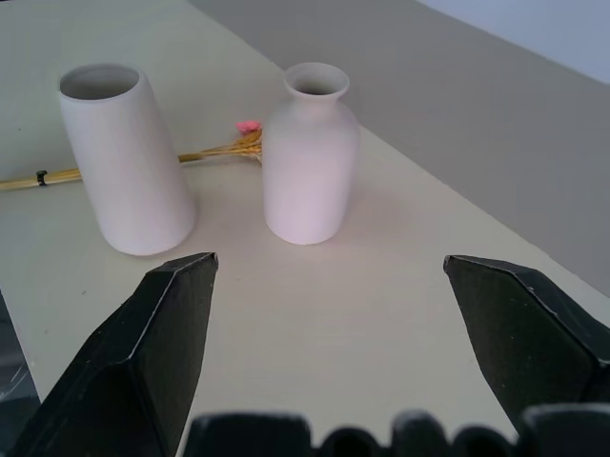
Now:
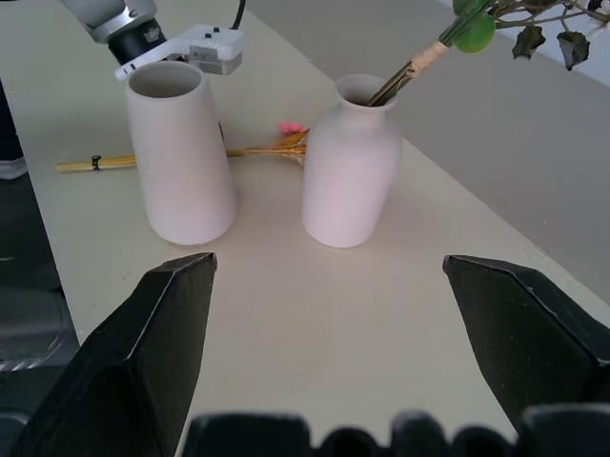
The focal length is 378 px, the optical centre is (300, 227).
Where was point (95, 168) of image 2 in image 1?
[41, 184]
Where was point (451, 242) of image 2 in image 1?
[418, 228]
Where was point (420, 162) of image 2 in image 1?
[382, 151]
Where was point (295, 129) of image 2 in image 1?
[253, 127]
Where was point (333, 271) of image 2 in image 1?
[301, 269]
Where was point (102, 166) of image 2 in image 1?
[48, 181]
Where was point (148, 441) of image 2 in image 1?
on the gripper
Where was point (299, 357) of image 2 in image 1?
[273, 362]
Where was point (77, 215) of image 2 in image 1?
[22, 236]
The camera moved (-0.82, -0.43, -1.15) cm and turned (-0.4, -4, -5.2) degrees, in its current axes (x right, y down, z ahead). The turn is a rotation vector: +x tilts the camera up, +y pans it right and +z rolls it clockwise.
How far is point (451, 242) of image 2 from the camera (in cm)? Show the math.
Match in image 1: (418, 228)
Lens distortion: small
Corrected for the turn = (418, 228) rotated by (0.4, 4, 5.2) degrees = (447, 238)
Disparity in x = 447 - 451 = -4 px, too small to triangulate
Estimated depth ~ 37.2 cm
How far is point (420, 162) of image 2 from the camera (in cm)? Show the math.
Match in image 1: (382, 151)
Lens distortion: small
Corrected for the turn = (382, 151) rotated by (0.4, 4, 5.2) degrees = (417, 156)
Disparity in y = 156 - 162 = -6 px, too small to triangulate
Estimated depth ~ 45.0 cm
